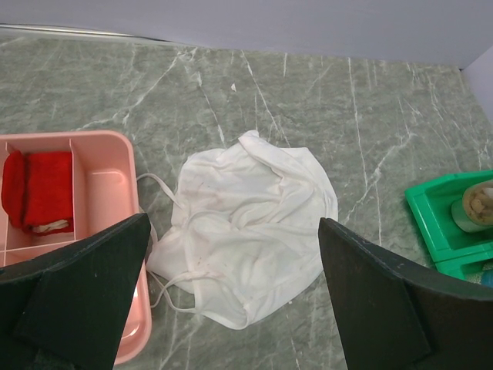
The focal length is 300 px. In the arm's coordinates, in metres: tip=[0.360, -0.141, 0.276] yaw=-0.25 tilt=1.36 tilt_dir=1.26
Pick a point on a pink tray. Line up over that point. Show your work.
Pink tray: at (103, 169)
Going straight down, the gripper lands at: (184, 291)
Offset right in the image ≈ -0.121 m
Offset up in the image ≈ 0.146 m
Image right, in the arm's axes = (cos(yaw), sin(yaw)) = (cos(-0.25), sin(-0.25)) = (0.969, -0.247)
Image up, in the arm's axes = (-sin(yaw), cos(yaw)) = (0.247, 0.969)
Move = offset right · image right + offset up · image up = -0.121 · (0.969, -0.247) + 0.146 · (0.247, 0.969) = (-0.081, 0.171) m
Target = tip + move = (0.360, -0.141) + (-0.081, 0.171) = (0.279, 0.030) m
Length of the move = √((-0.081)² + 0.171²) = 0.189 m
Lined up to begin with (within 0.02 m)? 0.189 ≥ 0.02, so no
